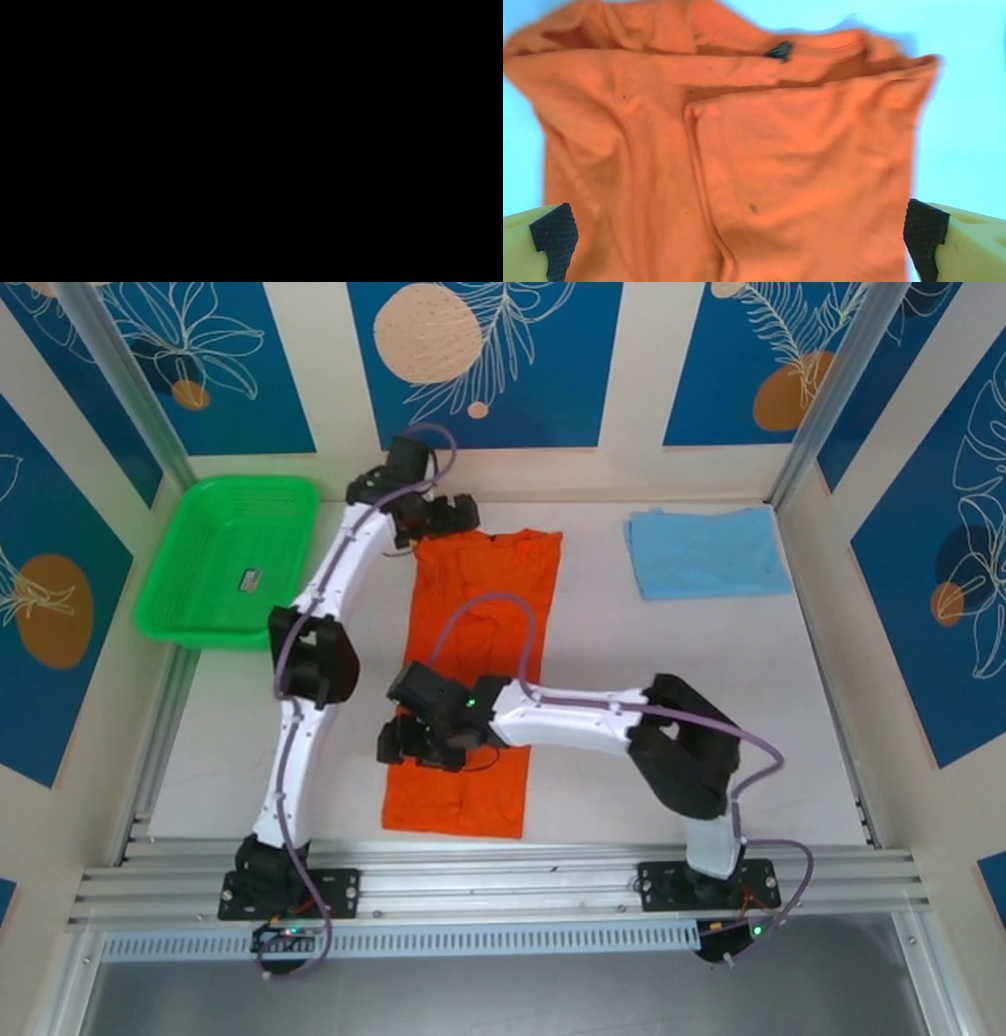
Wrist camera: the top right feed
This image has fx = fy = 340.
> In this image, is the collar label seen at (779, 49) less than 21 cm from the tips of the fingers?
yes
